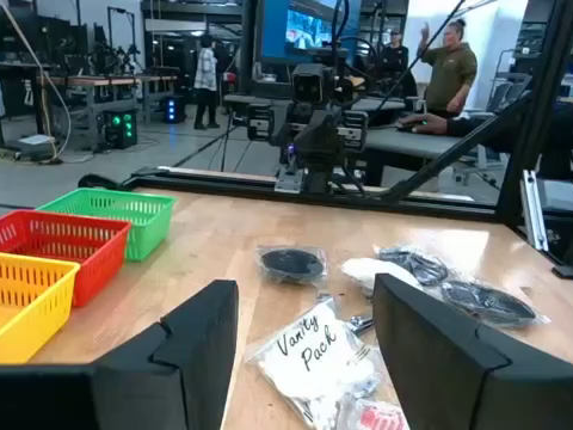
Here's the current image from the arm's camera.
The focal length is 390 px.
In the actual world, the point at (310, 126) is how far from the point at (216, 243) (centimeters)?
Approximately 21.4 centimeters.
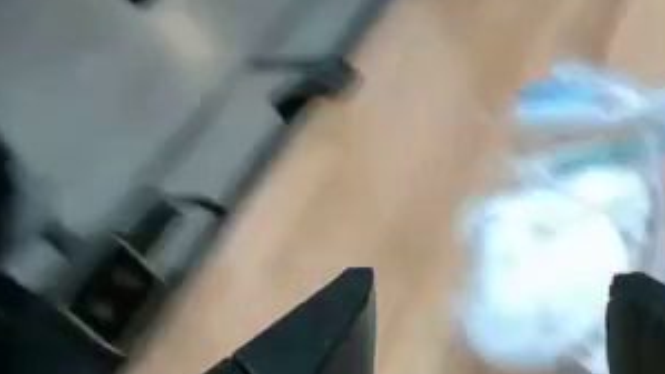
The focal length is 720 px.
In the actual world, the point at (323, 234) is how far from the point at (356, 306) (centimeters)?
Approximately 26.7 centimeters.
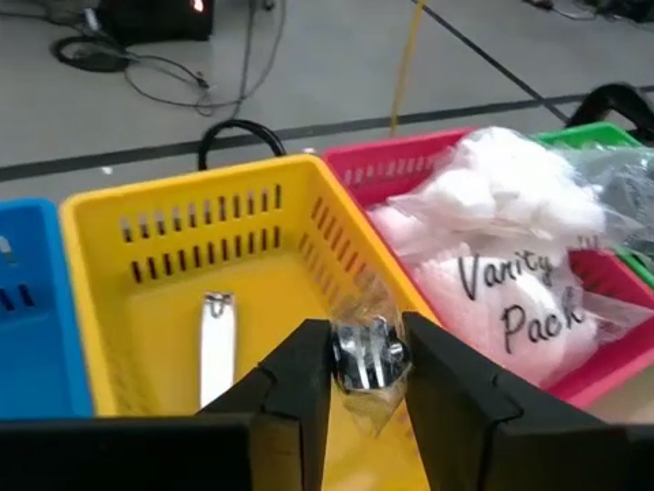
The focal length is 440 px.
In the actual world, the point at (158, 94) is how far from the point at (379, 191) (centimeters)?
Approximately 177.3 centimeters.
